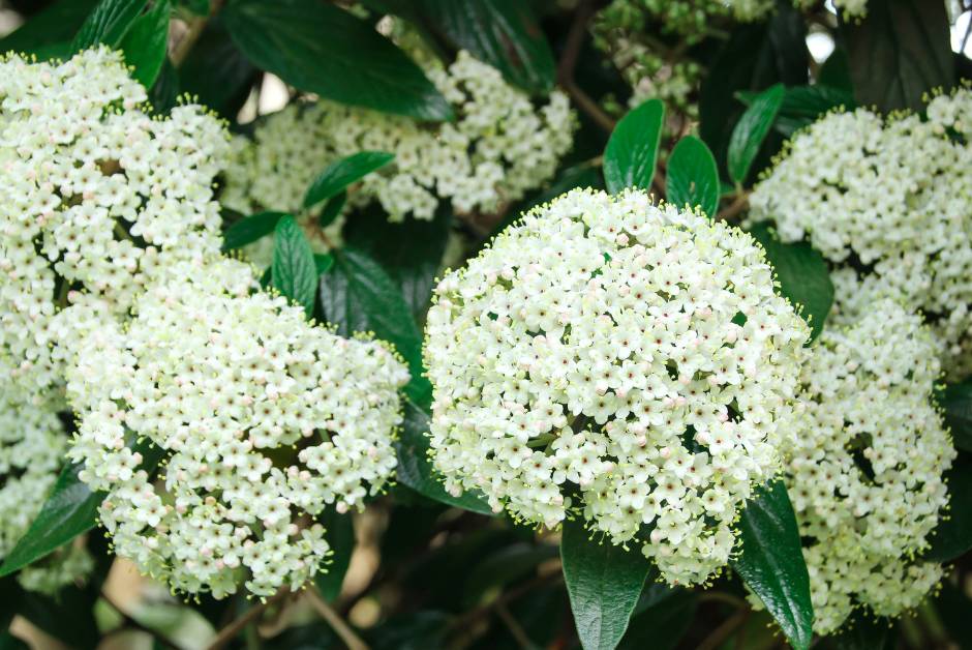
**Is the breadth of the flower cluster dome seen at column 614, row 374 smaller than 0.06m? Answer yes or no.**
No.

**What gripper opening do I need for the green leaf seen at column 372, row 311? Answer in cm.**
2.2cm.

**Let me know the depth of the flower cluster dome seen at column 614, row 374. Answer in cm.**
38.9cm.

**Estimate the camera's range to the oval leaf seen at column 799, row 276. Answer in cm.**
46.2cm.

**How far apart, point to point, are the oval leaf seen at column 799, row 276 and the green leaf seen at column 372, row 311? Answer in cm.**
12.7cm.

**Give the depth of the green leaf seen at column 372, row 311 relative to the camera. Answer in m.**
0.489m.

